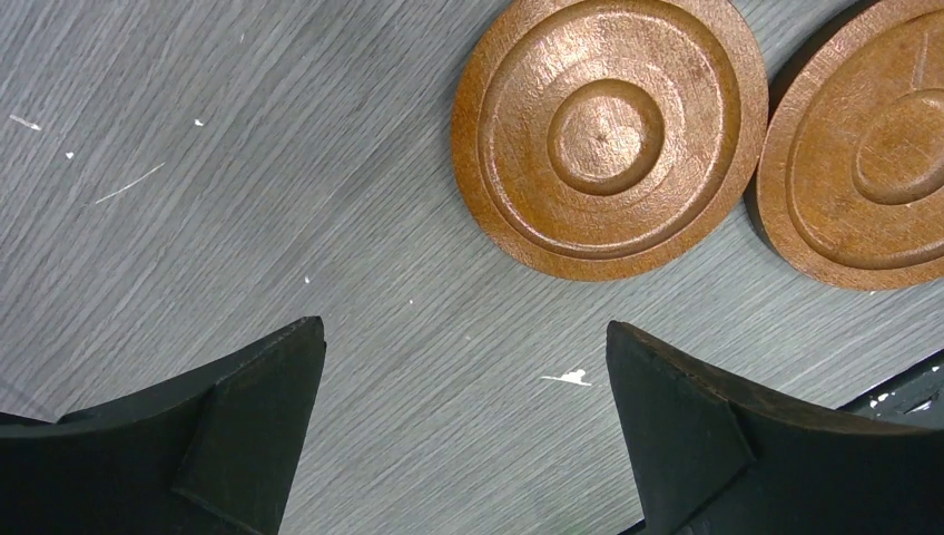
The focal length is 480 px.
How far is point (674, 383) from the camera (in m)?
0.099
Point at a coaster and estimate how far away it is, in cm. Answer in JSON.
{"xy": [611, 110], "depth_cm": 16.9}
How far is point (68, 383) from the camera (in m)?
0.235
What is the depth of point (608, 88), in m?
0.165
